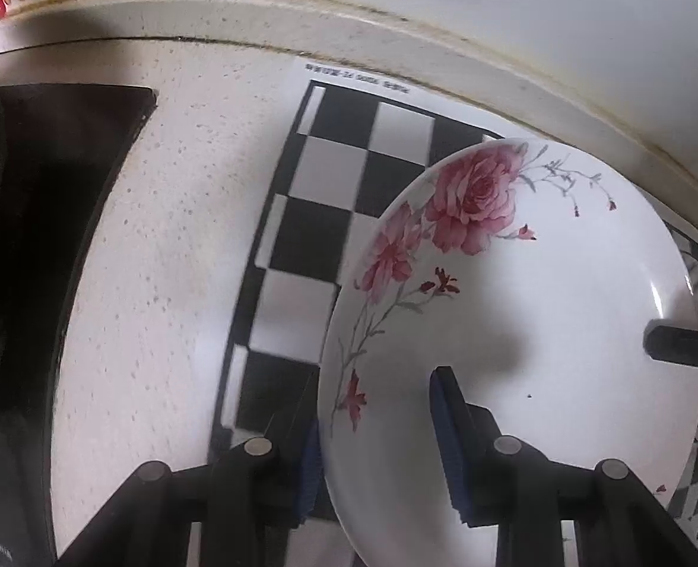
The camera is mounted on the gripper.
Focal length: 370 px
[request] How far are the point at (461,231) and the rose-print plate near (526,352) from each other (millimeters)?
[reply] Around 67 millimeters
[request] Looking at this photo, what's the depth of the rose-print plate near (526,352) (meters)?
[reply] Around 0.153 meters
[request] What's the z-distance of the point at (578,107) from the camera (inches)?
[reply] Around 8.5 inches
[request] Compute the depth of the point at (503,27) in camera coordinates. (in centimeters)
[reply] Around 18.4 centimeters
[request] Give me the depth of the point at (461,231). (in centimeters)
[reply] Around 14.0 centimeters
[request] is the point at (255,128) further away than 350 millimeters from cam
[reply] No
